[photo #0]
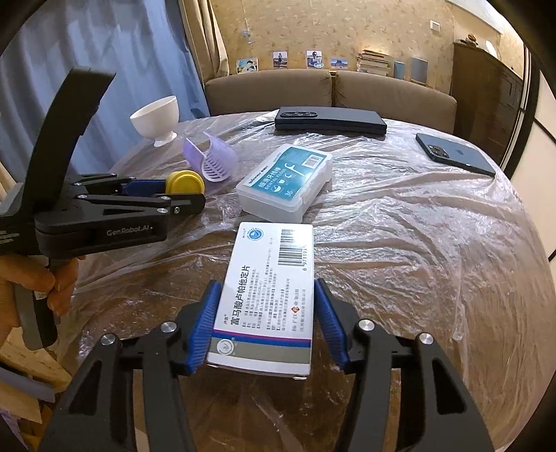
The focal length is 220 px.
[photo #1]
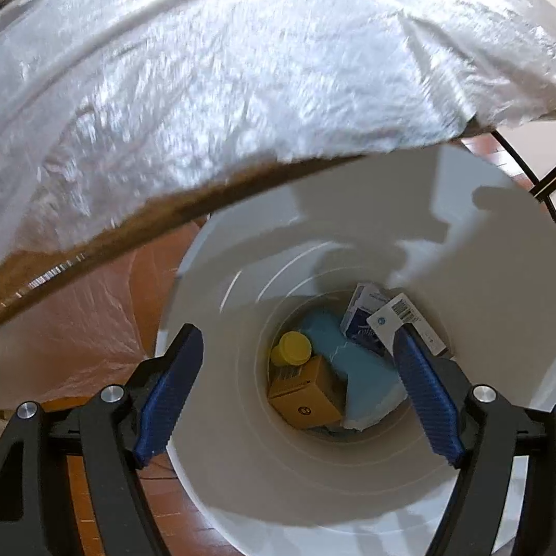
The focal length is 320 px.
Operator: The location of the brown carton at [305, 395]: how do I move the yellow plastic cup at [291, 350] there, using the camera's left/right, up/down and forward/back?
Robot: right by 13 mm, then down by 40 mm, then back by 16 mm
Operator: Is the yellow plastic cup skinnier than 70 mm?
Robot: yes
